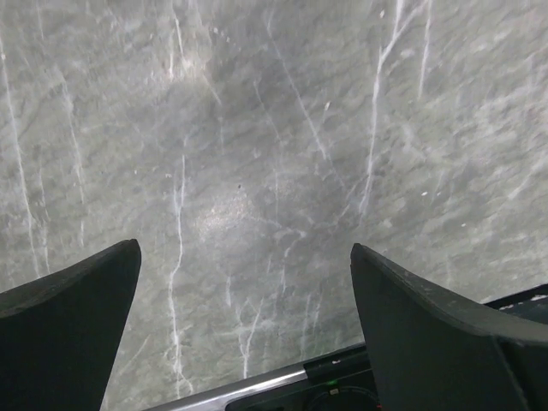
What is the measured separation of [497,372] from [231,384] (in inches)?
12.02

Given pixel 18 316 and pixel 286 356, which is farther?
pixel 286 356

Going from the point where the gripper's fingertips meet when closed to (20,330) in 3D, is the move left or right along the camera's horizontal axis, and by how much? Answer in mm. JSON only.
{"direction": "left", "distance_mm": 40}

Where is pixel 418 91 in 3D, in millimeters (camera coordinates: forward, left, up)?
(247, -95, 75)

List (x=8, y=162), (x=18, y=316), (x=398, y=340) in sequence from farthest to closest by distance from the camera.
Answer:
(x=8, y=162) → (x=398, y=340) → (x=18, y=316)

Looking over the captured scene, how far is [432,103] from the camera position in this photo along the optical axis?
0.825 ft

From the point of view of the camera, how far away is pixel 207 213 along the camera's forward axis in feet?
0.86

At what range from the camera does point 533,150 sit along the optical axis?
27.2cm

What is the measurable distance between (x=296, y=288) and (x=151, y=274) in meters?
0.11

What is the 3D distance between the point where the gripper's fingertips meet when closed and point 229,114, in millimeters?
120

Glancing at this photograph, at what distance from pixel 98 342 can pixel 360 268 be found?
9.1 cm

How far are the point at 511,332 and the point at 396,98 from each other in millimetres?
208

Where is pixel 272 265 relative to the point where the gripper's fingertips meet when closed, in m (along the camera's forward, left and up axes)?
(0.135, -0.011, -0.027)

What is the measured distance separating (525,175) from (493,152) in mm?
34

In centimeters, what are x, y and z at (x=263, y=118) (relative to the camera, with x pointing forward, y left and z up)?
(24.3, 0.7, 5.7)

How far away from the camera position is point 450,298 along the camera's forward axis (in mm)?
92

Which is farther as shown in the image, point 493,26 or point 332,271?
point 332,271

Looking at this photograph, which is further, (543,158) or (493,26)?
(543,158)

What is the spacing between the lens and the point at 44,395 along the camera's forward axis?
3.23 inches

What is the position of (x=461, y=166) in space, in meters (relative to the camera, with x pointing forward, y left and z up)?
(0.271, -0.135, 0.028)

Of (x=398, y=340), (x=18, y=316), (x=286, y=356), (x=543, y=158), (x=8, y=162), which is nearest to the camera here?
(x=18, y=316)

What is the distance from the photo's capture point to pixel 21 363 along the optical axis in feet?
0.24

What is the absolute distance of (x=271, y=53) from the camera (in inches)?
9.02

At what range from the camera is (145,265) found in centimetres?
27.2

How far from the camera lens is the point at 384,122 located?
0.829ft

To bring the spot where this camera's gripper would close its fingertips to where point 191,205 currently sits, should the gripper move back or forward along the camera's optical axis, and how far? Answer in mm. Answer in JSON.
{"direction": "forward", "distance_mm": 111}

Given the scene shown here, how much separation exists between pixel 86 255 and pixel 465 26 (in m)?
0.30
